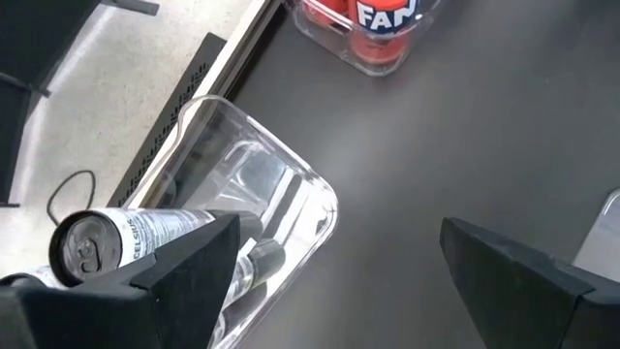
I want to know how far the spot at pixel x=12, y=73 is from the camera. Its depth is about 1.291 m.
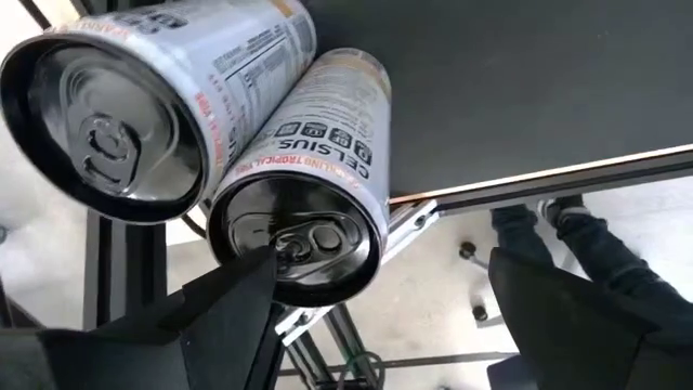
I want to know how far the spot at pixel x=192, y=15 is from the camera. Its depth is about 0.106 m.
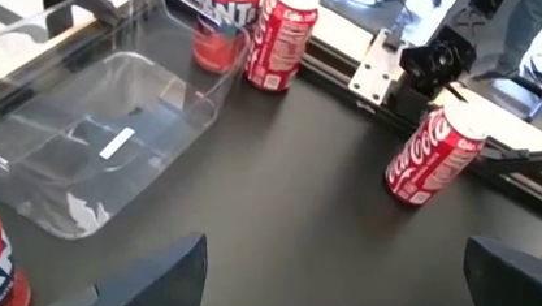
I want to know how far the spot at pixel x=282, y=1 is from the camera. Its depth is about 0.465 m.
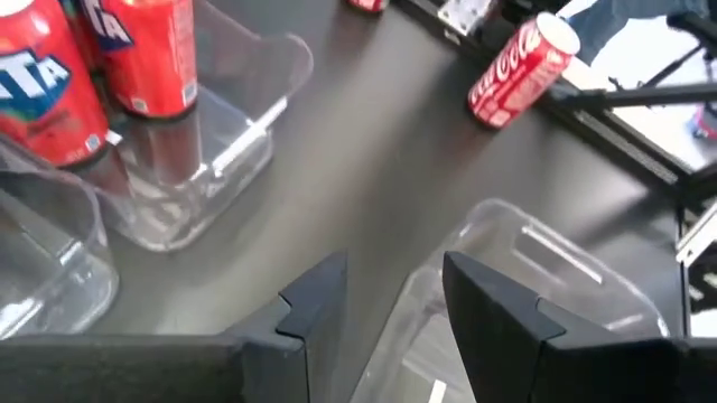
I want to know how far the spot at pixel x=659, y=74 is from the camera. Its depth is about 2.084 m.
